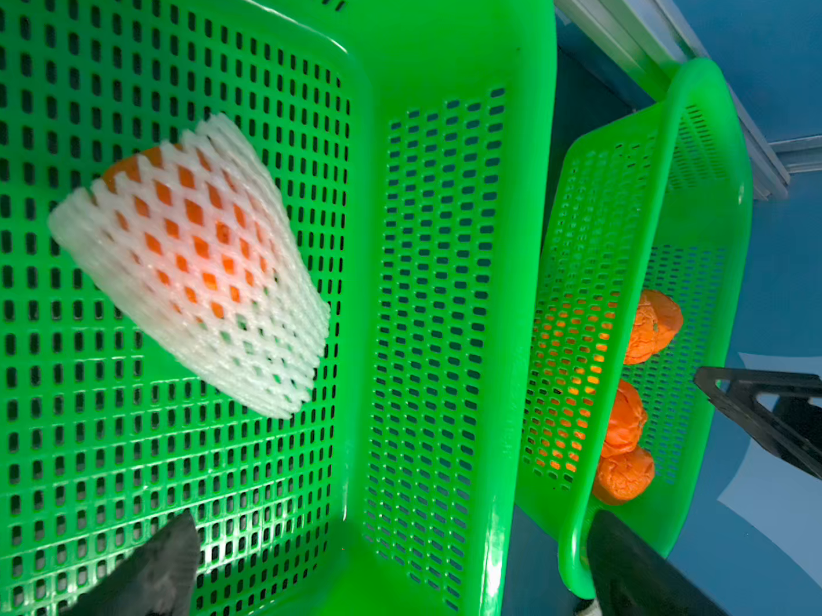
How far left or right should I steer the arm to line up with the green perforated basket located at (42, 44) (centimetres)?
Should be 12.4 centimetres left.
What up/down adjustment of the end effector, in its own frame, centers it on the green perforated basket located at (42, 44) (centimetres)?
Move 9.9 centimetres up.
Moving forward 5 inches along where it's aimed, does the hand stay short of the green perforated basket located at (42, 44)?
No.
